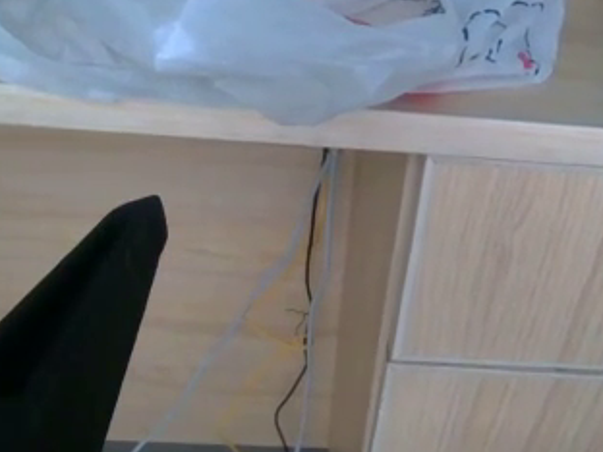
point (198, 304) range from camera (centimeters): 95.9
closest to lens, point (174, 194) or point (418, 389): point (418, 389)
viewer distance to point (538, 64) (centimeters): 29.5
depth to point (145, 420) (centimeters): 111.7
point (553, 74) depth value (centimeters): 30.3
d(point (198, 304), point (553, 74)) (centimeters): 73.8
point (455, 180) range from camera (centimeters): 28.2
